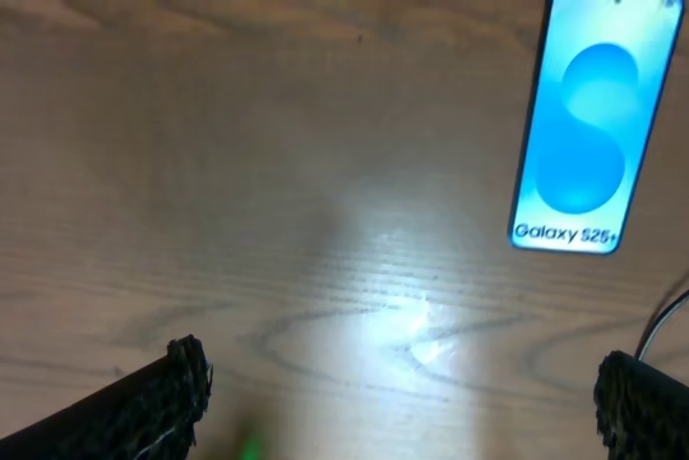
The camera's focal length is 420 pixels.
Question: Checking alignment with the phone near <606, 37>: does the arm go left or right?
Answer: Right.

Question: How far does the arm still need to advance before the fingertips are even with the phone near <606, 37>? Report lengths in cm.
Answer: 18.7cm.

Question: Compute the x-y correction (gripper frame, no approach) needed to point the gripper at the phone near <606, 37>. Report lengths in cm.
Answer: 11.7cm right, 6.8cm up.

